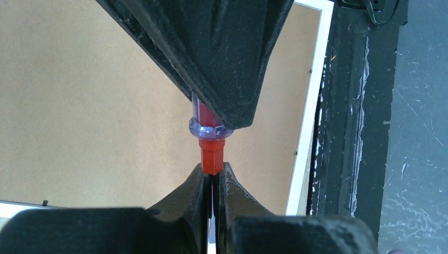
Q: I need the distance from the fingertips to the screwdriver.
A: 5.8 cm
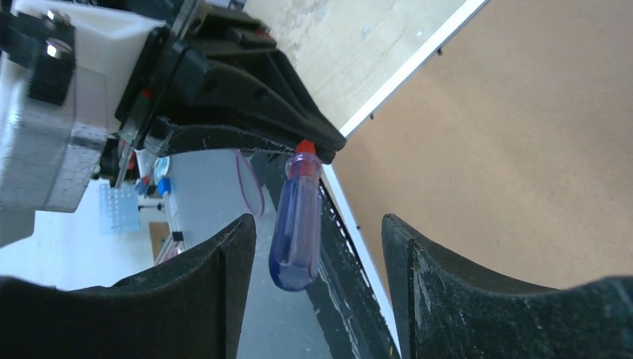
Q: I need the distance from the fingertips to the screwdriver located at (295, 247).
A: 2.5 cm
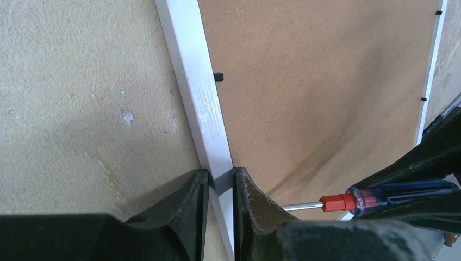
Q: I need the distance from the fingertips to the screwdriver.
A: 11.4 cm
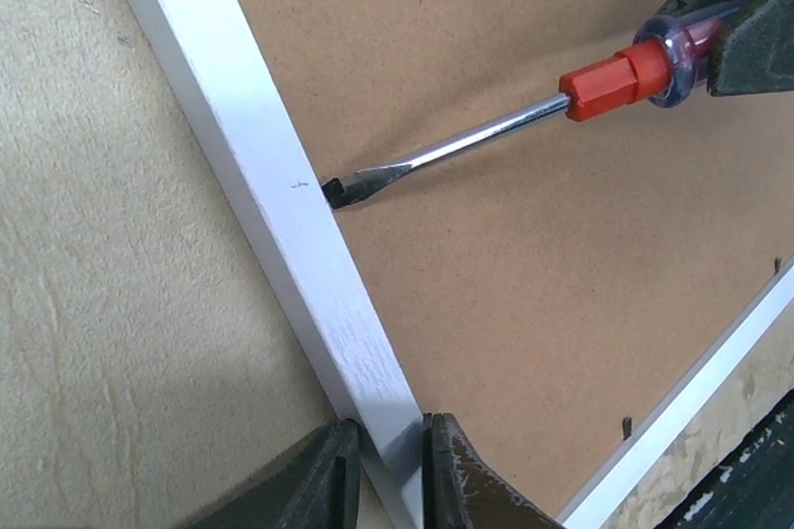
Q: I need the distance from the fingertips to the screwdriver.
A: 10.3 cm
